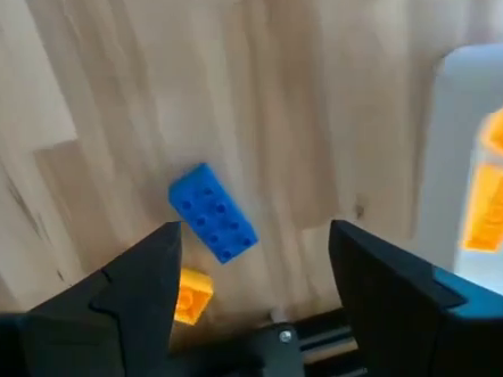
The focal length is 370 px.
To back off from the yellow block at [502, 187], should the gripper head right or left in the camera's view?
Left
If this photo were flipped vertically, which side would the yellow block at [502, 187] be on, right or left?
Right
